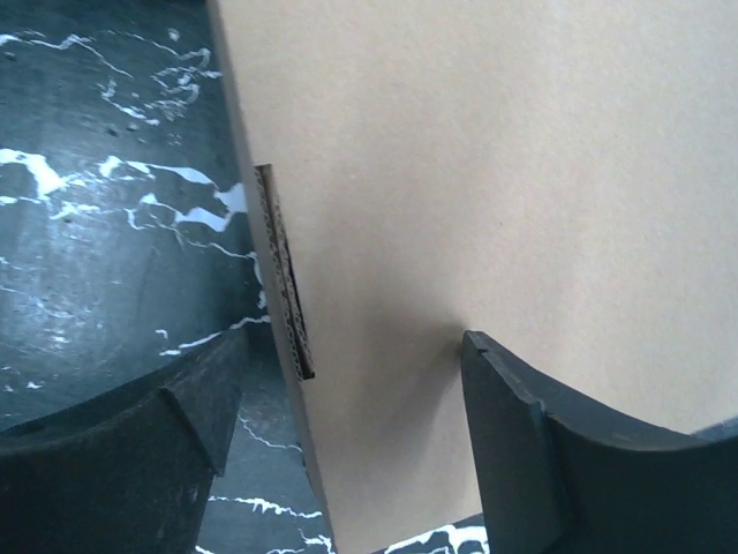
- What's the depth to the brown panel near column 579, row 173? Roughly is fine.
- 157 millimetres.
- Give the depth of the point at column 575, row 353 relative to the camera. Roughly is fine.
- 172 millimetres.
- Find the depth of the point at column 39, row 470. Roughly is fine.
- 57 millimetres.
